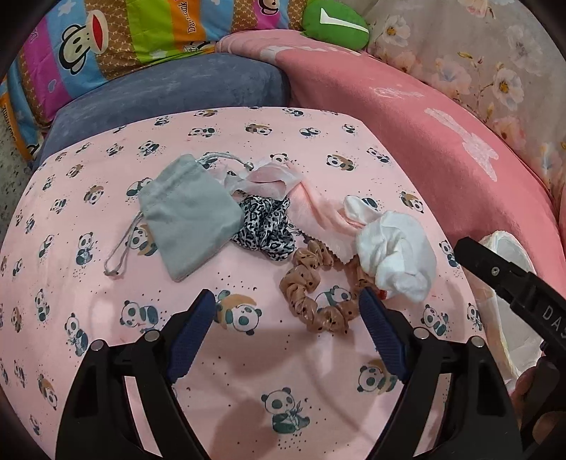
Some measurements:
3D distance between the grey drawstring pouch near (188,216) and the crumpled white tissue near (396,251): 6.2 in.
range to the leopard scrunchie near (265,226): 6.0 in.
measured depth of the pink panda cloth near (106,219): 6.3 in.
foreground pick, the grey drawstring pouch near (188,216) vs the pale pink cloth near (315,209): The grey drawstring pouch.
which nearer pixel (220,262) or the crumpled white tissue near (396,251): The crumpled white tissue near (396,251).
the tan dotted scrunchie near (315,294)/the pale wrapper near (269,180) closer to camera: The tan dotted scrunchie.
